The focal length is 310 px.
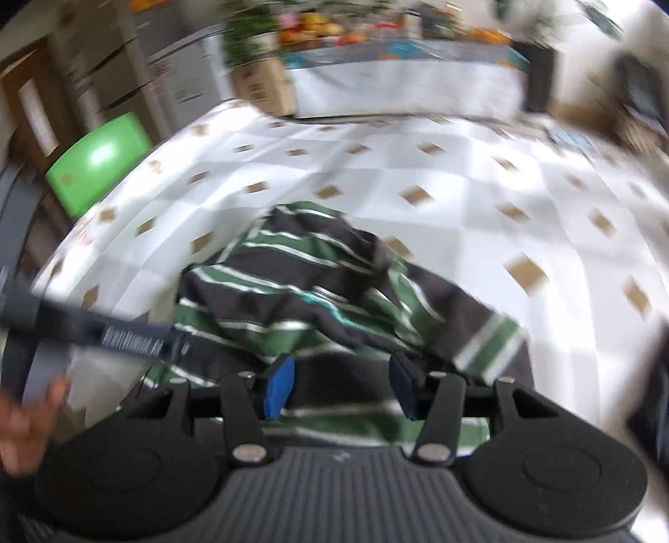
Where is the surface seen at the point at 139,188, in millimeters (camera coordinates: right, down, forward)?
(-515, -254, 641)

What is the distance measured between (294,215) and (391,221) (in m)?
0.146

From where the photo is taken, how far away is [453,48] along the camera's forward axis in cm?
107.4

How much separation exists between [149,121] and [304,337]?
214.8 centimetres

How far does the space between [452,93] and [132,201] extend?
1.452 m

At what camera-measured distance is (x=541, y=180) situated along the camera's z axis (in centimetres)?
52.8

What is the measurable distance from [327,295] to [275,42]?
1670mm

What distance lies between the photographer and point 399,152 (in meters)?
0.626

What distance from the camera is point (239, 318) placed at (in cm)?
31.6

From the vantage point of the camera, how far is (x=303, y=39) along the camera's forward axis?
127.7cm

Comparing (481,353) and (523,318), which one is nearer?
(481,353)

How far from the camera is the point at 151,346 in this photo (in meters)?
0.146

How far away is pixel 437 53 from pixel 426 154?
3.372ft

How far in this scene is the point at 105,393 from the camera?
323 mm

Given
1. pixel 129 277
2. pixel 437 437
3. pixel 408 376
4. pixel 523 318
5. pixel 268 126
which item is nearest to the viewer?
pixel 437 437

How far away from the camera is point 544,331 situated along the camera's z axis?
271mm

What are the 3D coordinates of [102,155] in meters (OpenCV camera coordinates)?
(-0.613, -0.341, 0.567)

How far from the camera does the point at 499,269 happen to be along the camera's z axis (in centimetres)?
33.2

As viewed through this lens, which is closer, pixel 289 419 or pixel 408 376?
pixel 408 376

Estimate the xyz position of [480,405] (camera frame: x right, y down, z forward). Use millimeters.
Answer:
(42, 35, 83)

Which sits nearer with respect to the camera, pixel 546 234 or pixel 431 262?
pixel 431 262

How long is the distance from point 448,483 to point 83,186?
2.875 feet

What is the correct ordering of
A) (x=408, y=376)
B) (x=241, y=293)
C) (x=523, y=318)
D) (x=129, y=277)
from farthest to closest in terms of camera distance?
1. (x=129, y=277)
2. (x=241, y=293)
3. (x=523, y=318)
4. (x=408, y=376)
